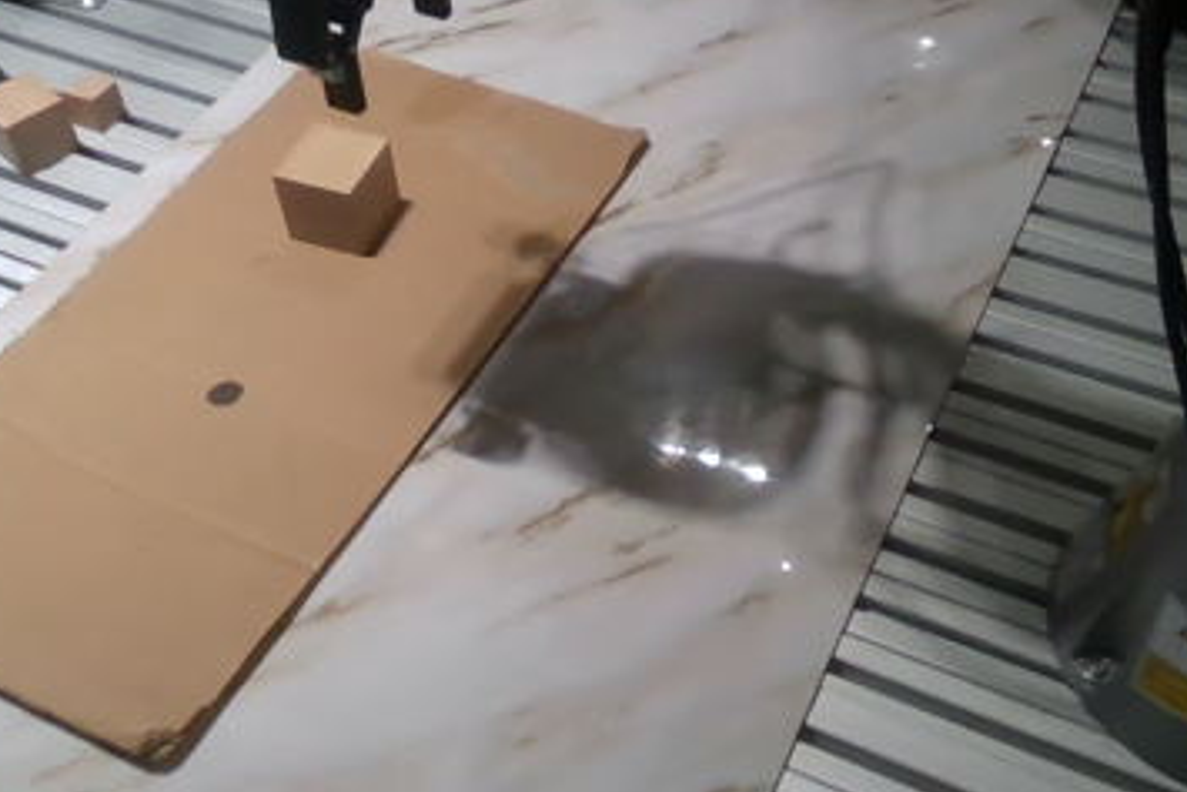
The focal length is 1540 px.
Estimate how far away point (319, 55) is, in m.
0.752
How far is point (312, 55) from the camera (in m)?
0.752
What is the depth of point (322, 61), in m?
0.755
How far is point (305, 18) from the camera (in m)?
0.740
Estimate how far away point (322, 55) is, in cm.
75.4
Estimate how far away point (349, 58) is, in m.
0.779
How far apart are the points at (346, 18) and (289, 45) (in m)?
0.031
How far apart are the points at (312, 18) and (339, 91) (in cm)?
5.9
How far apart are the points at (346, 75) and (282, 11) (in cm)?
5.5
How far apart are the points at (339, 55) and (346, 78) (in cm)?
2.1
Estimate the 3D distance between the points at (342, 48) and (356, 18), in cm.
1.7
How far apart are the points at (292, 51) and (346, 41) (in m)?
0.028
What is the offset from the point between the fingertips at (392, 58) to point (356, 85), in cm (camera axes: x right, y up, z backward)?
-1.3, -2.3, 4.5
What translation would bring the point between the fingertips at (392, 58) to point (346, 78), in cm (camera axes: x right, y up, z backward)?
-1.8, -2.0, 4.8
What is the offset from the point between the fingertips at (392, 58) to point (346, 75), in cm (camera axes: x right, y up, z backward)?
-1.8, -1.9, 4.9
